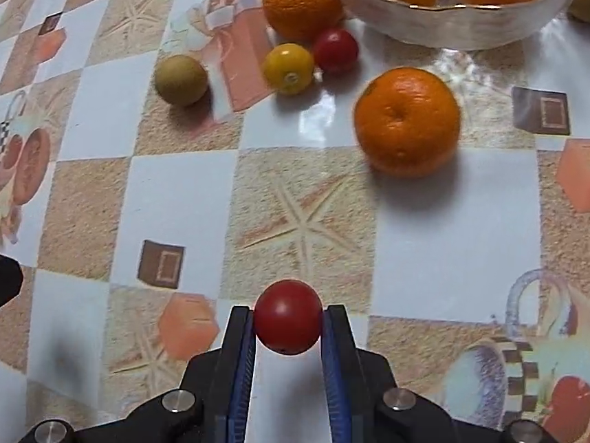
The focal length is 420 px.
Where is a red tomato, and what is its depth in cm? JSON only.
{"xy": [289, 307], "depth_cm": 11.4}
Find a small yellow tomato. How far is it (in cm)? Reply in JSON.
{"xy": [289, 65], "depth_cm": 16.5}
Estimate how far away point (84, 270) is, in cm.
20.2
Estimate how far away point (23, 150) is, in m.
0.249
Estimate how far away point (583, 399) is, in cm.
11.2
